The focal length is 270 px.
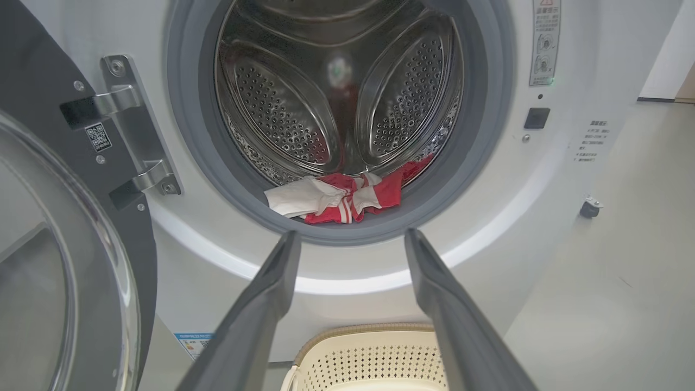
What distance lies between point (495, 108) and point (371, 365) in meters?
0.450

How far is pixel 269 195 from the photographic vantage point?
326 mm

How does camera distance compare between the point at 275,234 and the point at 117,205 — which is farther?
the point at 275,234

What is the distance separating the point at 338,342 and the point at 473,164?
0.349 meters

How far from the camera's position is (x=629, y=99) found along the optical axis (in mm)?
248

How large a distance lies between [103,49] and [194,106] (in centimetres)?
8.1

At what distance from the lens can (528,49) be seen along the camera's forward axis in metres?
0.237

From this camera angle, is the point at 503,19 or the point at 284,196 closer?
the point at 503,19

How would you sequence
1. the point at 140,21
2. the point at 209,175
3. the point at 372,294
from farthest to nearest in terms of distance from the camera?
the point at 372,294 > the point at 209,175 > the point at 140,21

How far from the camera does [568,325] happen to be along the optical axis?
0.684 metres

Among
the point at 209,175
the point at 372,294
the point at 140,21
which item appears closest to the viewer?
the point at 140,21

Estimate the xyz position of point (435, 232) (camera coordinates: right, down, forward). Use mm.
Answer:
(117, 32, 353)

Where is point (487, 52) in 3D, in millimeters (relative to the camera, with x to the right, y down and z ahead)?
(128, -143, 237)

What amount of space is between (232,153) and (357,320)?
0.316 m

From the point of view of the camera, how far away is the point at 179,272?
0.370 m

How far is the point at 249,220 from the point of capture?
13.32 inches

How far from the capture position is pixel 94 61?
0.706 ft

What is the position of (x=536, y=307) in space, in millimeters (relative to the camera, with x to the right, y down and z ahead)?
(512, 268, 705)

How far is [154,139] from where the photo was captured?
265 mm

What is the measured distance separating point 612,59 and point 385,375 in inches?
20.91

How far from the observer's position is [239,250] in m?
0.352

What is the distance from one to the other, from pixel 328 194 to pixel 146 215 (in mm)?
200

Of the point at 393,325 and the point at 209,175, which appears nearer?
the point at 209,175
